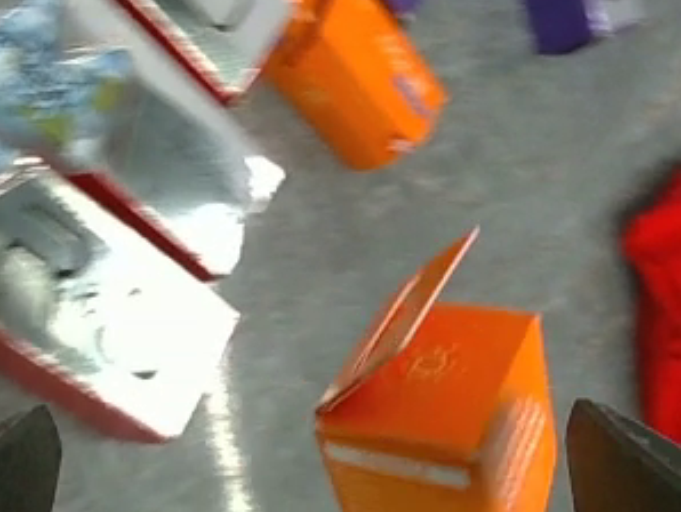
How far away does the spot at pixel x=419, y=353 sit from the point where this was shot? 6.5 inches
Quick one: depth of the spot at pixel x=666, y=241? 20.4 inches
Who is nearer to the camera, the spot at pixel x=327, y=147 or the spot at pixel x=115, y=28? the spot at pixel x=115, y=28
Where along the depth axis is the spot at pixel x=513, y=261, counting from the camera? 18.0 inches
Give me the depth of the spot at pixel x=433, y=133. 16.7 inches
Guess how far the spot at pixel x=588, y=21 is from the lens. 18.2 inches
